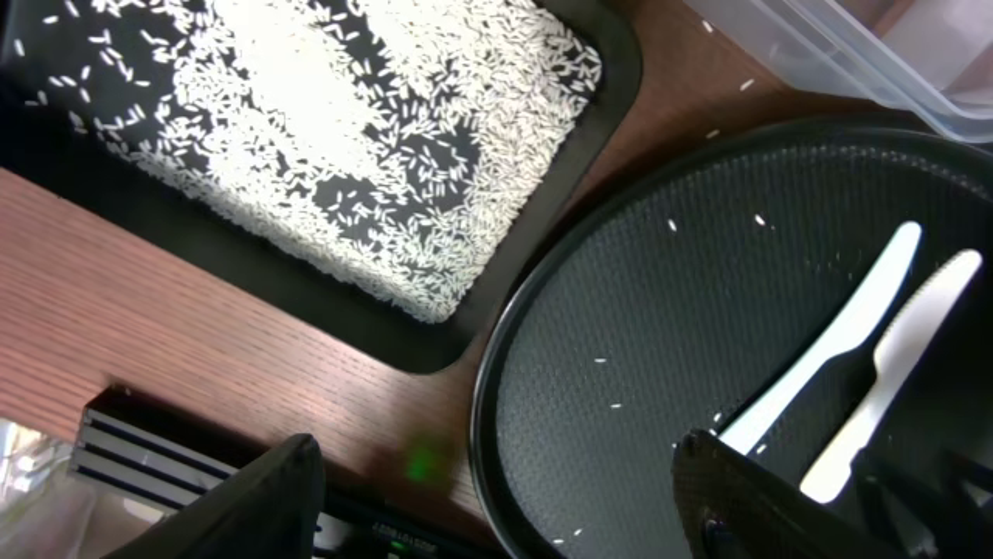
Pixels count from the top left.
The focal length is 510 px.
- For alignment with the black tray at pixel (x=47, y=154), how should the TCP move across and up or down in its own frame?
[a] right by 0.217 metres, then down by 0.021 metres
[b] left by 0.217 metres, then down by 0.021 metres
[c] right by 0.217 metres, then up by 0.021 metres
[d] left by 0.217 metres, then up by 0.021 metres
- [d] left by 0.217 metres, then up by 0.021 metres
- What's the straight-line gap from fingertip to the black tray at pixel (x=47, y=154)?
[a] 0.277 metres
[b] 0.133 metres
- [a] 0.277 metres
